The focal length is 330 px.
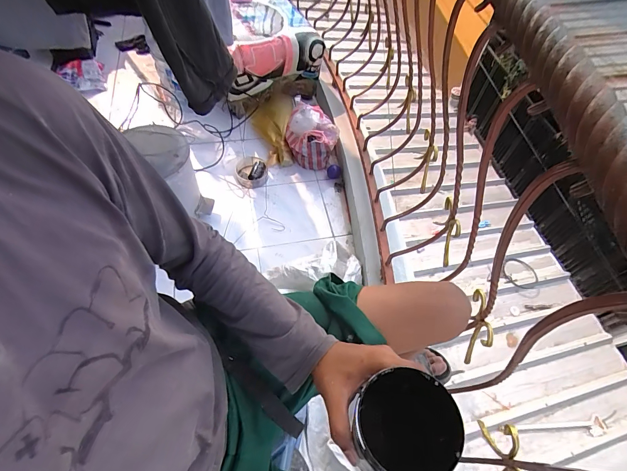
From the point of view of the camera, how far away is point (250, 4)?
67.30 inches

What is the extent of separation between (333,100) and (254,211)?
733 mm

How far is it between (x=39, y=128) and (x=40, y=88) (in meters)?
0.030

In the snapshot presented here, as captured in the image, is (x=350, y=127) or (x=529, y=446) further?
(x=529, y=446)

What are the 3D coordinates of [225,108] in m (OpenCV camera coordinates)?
(-0.415, -0.598, 1.582)

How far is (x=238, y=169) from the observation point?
1459 mm

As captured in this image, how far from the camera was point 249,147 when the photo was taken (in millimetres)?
1589

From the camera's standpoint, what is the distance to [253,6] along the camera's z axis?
5.650 feet

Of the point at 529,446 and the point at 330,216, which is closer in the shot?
the point at 330,216

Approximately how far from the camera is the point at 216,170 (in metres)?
1.477

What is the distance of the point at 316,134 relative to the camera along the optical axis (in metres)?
1.393

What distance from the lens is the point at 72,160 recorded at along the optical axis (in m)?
0.221

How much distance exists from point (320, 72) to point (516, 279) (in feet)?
6.837

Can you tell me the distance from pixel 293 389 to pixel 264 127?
141.7cm

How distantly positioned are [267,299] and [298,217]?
99.3 centimetres

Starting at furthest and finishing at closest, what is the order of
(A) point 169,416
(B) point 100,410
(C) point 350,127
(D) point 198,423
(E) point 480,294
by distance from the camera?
(C) point 350,127
(E) point 480,294
(D) point 198,423
(A) point 169,416
(B) point 100,410

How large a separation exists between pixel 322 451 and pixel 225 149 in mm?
1256

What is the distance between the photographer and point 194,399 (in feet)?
1.188

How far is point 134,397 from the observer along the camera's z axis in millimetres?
305

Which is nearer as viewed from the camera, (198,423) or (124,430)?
(124,430)

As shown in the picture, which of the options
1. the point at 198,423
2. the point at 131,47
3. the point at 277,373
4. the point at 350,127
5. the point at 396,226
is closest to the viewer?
the point at 198,423

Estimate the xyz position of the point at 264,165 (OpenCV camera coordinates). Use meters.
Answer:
(-0.210, -0.301, 1.446)

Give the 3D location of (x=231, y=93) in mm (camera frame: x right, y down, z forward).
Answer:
(-367, -634, 1499)
